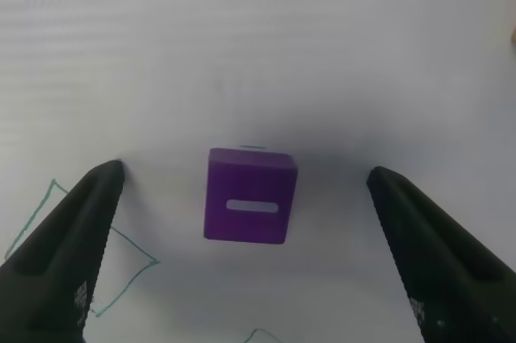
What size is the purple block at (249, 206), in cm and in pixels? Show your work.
Real size ≈ 3.2 cm
Opposite edges: (247, 241), (254, 151)
Size in the image = √((254 − 247)² + (241 − 151)²) = 90 px
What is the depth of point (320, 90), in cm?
11.3
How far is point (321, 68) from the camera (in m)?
0.110
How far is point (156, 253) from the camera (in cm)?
14.0
